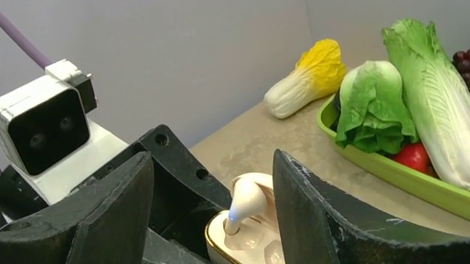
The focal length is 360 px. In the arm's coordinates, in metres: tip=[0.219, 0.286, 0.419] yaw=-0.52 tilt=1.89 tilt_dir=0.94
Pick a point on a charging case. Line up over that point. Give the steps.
Charging case: pixel (249, 253)
Spot straight below the gripper: (227, 195)
Offset right in the picture ~ 0.004 m
Offset up in the picture ~ -0.021 m
Picture right, in the arm's axes = (cos(yaw), sin(yaw)) = (cos(-0.52), sin(-0.52)) = (0.868, -0.497)
Picture up, in the arm's axes = (-sin(yaw), cos(yaw)) = (0.497, 0.868)
Move = offset right * picture right + offset up * picture up = 0.004 * (0.868, -0.497) + (-0.021) * (0.497, 0.868) = (-0.007, -0.020) m
Target = tip + move = (0.219, 0.286) + (-0.007, -0.020) = (0.212, 0.266) m
Distance to move = sqrt((-0.007)**2 + (-0.020)**2) = 0.021 m
Lined up before the move (within 0.02 m)? 0.021 >= 0.02, so no
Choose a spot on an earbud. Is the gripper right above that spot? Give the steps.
Earbud: pixel (249, 200)
Spot straight below the gripper: (227, 195)
Offset right in the picture ~ 0.009 m
Offset up in the picture ~ -0.008 m
Picture right, in the arm's axes = (cos(yaw), sin(yaw)) = (cos(-0.52), sin(-0.52)) = (0.868, -0.497)
Picture up, in the arm's axes = (-sin(yaw), cos(yaw)) = (0.497, 0.868)
Move = offset right * picture right + offset up * picture up = 0.009 * (0.868, -0.497) + (-0.008) * (0.497, 0.868) = (0.004, -0.011) m
Target = tip + move = (0.219, 0.286) + (0.004, -0.011) = (0.223, 0.275) m
Distance to move = sqrt(0.004**2 + (-0.011)**2) = 0.012 m
Lined up (within 0.02 m)? 0.012 < 0.02, so yes
